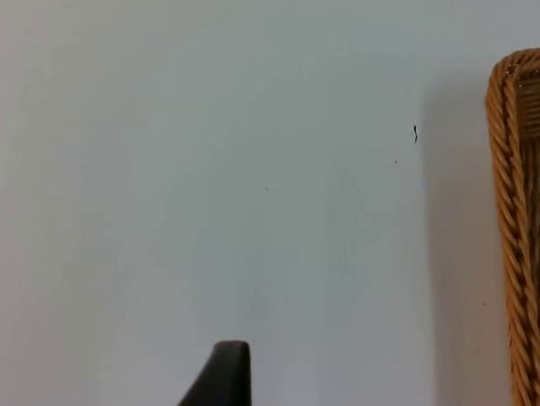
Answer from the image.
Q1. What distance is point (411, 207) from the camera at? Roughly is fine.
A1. Around 41 centimetres.

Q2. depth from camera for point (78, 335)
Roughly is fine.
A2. Around 37 centimetres.

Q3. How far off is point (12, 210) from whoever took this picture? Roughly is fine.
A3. Around 40 centimetres.

